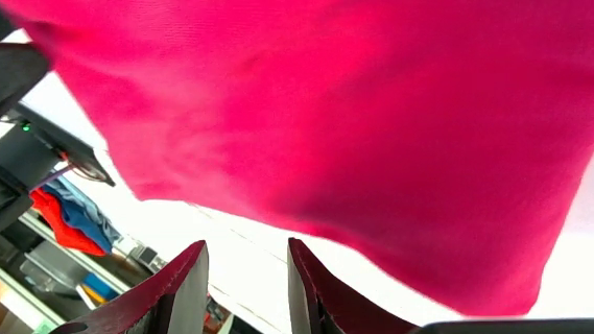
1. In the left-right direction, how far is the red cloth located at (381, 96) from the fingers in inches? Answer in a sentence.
The lateral offset of the red cloth located at (381, 96) from the gripper fingertips is 1.3 inches right.
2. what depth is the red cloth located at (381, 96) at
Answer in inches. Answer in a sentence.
The estimated depth of the red cloth located at (381, 96) from the camera is 3.7 inches.
